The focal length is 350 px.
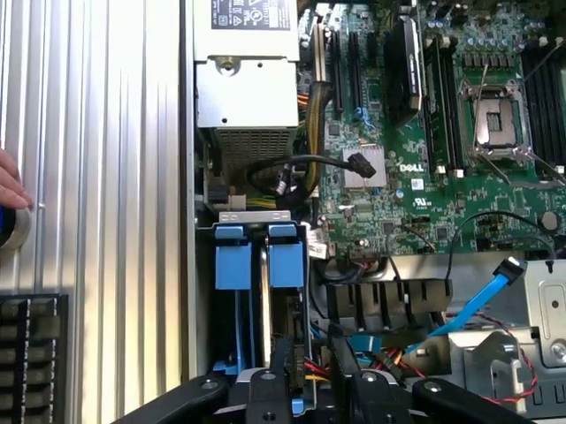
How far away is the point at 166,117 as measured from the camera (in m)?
0.387

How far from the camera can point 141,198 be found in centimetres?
37.4

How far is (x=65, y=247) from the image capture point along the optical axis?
0.359 metres

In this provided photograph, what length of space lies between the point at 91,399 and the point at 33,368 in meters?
0.065

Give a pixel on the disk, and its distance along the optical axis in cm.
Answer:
[263,305], 21.9 cm

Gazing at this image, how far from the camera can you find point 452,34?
399 mm

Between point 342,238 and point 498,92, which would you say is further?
point 498,92

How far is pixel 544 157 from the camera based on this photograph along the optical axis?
0.388 metres

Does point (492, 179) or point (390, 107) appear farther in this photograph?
point (492, 179)

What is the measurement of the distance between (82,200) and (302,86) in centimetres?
26.6

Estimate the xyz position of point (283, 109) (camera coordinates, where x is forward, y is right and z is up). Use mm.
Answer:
(218, 1, 67)

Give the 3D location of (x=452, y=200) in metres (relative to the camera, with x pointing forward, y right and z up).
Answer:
(0.377, 0.185, 0.017)

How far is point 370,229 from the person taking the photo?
365 millimetres

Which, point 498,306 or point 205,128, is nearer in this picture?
point 205,128

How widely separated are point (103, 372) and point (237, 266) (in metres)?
0.240

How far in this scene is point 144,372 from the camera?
35.2 centimetres

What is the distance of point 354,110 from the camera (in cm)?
37.3

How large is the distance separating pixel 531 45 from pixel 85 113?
0.510 meters
